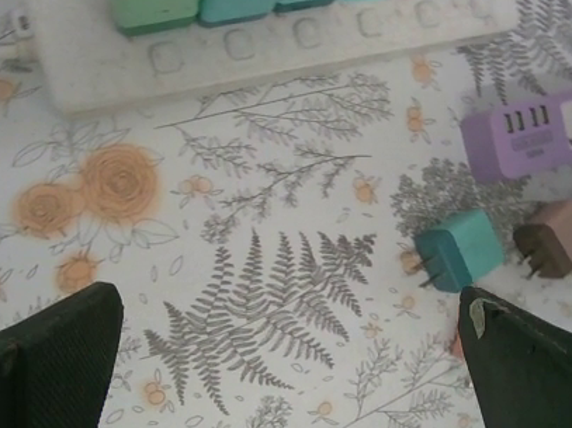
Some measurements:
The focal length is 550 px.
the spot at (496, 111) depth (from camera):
0.362 metres
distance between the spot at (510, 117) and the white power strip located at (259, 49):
0.176 metres
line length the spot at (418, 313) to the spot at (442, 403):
0.066 metres
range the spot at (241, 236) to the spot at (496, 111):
0.186 metres
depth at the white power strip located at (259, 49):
0.310 metres
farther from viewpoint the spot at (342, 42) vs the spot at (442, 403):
the spot at (442, 403)
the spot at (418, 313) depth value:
0.373 metres
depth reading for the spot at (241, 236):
0.334 metres
